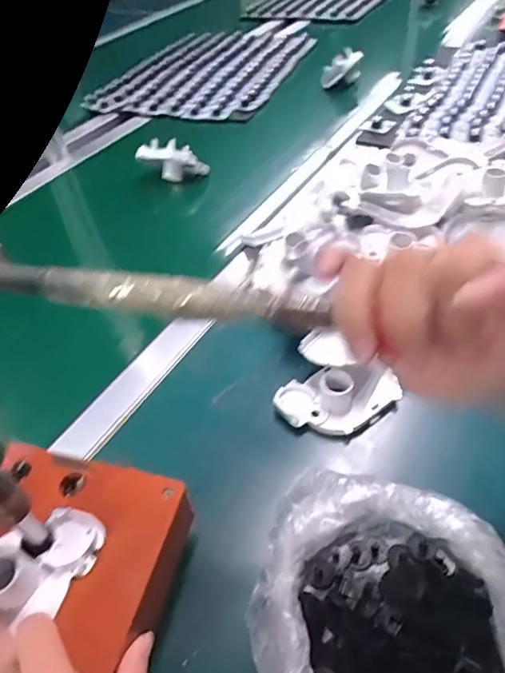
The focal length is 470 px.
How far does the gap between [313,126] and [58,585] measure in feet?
2.914

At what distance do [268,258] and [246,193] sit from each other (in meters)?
0.490

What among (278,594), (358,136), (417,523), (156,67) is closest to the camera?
(278,594)

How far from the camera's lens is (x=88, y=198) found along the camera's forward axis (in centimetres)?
91.9

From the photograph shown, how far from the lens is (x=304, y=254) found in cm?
45.2

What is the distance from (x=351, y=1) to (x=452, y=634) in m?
1.348

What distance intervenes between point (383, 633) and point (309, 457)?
0.149 m

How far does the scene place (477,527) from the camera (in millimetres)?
328

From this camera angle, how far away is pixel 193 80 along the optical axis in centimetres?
92.8

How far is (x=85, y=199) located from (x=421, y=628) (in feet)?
2.879

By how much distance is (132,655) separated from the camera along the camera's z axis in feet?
0.844

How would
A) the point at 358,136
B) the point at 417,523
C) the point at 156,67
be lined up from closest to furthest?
1. the point at 417,523
2. the point at 358,136
3. the point at 156,67

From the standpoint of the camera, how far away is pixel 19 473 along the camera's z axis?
0.271 meters

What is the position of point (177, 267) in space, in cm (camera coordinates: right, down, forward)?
(-16.6, -15.4, 105.5)

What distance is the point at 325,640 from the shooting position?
1.013 feet

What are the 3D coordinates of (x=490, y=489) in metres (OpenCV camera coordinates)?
(0.192, 0.123, 0.383)

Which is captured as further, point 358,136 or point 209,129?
point 209,129

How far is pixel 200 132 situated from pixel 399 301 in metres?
0.793

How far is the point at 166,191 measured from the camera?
942 millimetres

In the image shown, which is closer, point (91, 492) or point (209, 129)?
point (91, 492)

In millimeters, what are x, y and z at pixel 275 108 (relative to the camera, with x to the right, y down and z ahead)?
(43, -432, 899)

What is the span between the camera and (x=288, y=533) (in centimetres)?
32.7
